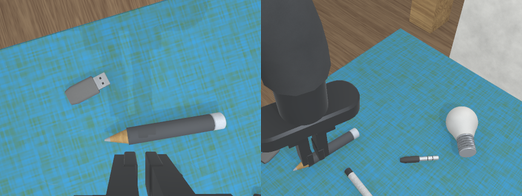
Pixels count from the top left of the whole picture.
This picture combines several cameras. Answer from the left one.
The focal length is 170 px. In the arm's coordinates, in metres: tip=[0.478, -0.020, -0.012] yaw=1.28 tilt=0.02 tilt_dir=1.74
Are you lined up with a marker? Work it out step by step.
Marker: at (169, 129)
Where the gripper would land: (135, 150)
Gap right in the image ≈ 0.029 m
Gap up in the image ≈ 0.023 m
Image right, in the arm's axes = (cos(yaw), sin(yaw)) = (cos(1.28), sin(1.28)) = (0.287, 0.958)
Image up, in the arm's axes = (-sin(yaw), cos(yaw)) = (-0.958, 0.287)
Move = gap right × image right + gap up × image up = 0.029 × (0.287, 0.958) + 0.023 × (-0.958, 0.287) = (-0.014, 0.034) m
Target = tip + move = (0.478, -0.020) + (-0.014, 0.034) = (0.464, 0.014) m
Length of the move = √((-0.014)² + 0.034²) = 0.037 m
Lined up (within 0.02 m)? 0.037 ≥ 0.02, so no
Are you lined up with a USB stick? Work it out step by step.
USB stick: at (87, 88)
Where the gripper would land: (135, 150)
Gap right in the image ≈ -0.045 m
Gap up in the image ≈ 0.059 m
Image right, in the arm's axes = (cos(yaw), sin(yaw)) = (cos(1.28), sin(1.28)) = (0.287, 0.958)
Image up, in the arm's axes = (-sin(yaw), cos(yaw)) = (-0.958, 0.287)
Move = gap right × image right + gap up × image up = -0.045 × (0.287, 0.958) + 0.059 × (-0.958, 0.287) = (-0.069, -0.026) m
Target = tip + move = (0.478, -0.020) + (-0.069, -0.026) = (0.409, -0.046) m
Length of the move = √((-0.069)² + (-0.026)²) = 0.074 m
Lined up (within 0.02 m)? 0.074 ≥ 0.02, so no
